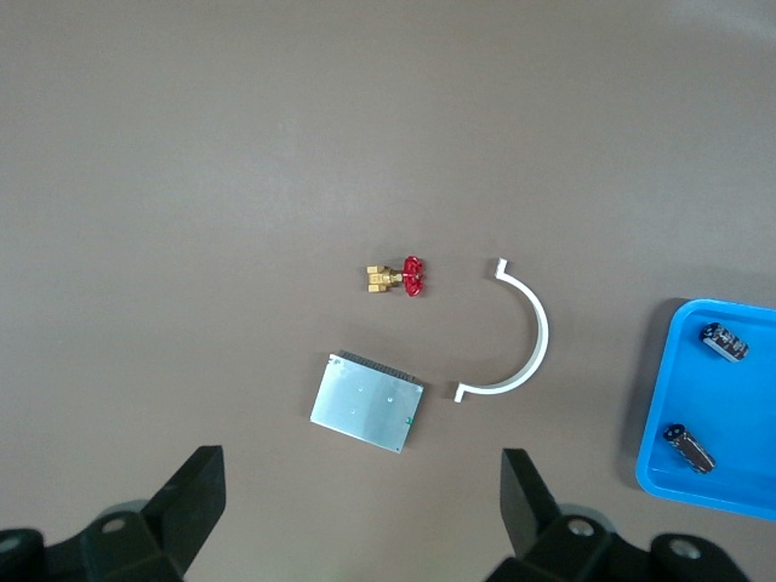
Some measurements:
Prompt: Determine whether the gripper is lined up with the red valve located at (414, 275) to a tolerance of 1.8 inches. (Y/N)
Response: N.

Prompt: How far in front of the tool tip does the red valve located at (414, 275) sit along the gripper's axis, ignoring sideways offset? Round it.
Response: Approx. 44 centimetres.

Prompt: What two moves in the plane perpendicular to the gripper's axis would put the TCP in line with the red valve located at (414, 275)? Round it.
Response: Right 4 centimetres, up 5 centimetres.

